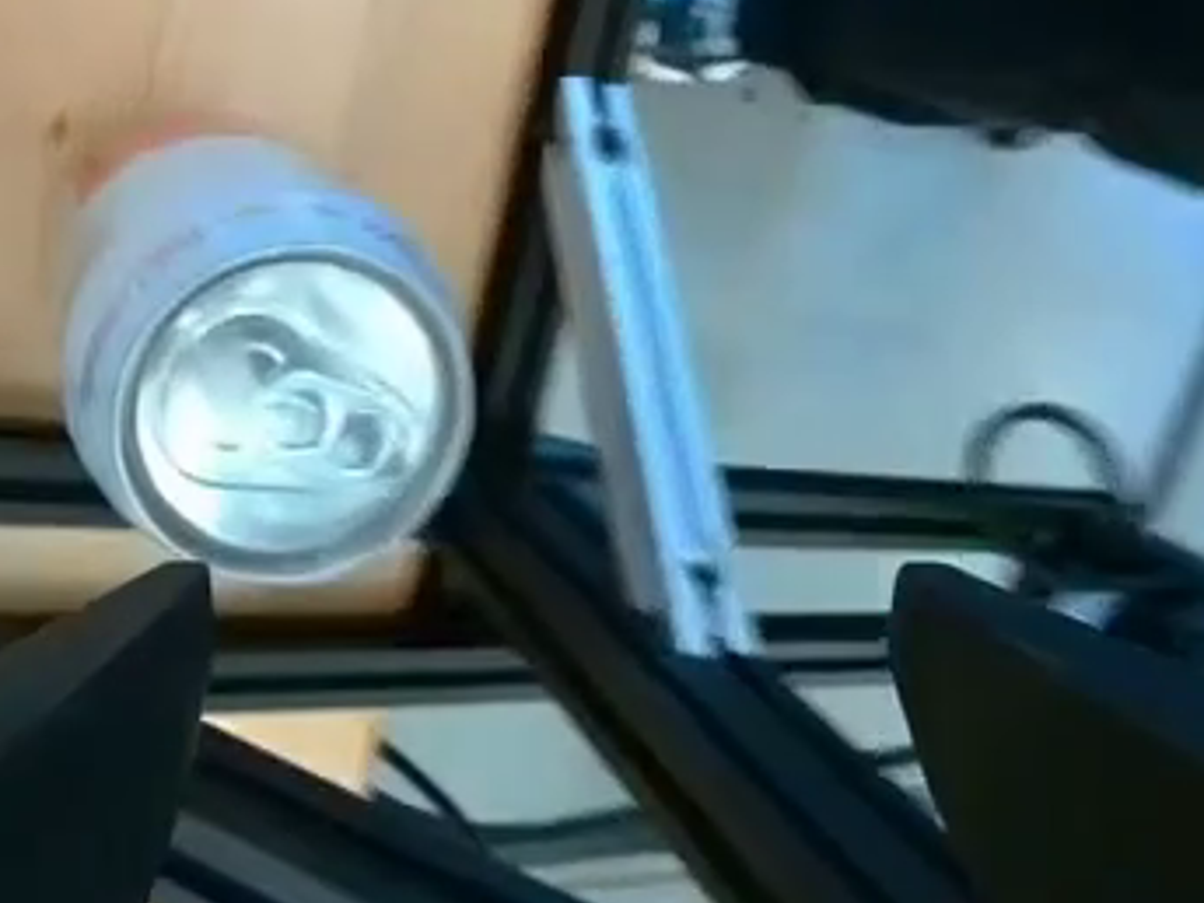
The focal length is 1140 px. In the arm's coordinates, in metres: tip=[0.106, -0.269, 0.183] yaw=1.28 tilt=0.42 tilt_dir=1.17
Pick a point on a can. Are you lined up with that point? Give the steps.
Can: pixel (271, 400)
Spot straight below the gripper: (266, 324)
Gap right in the image ≈ 0.000 m
Gap up in the image ≈ -0.014 m
Image right, in the arm's axes = (cos(yaw), sin(yaw)) = (cos(1.28), sin(1.28)) = (0.287, 0.958)
Image up, in the arm's axes = (-sin(yaw), cos(yaw)) = (-0.958, 0.287)
Move = gap right × image right + gap up × image up = 0.000 × (0.287, 0.958) + (-0.014) × (-0.958, 0.287) = (0.013, -0.004) m
Target = tip + move = (0.106, -0.269) + (0.013, -0.004) = (0.119, -0.273) m
Length of the move = √(0.013² + (-0.004)²) = 0.014 m
Lined up (within 0.02 m)? 0.014 < 0.02, so yes
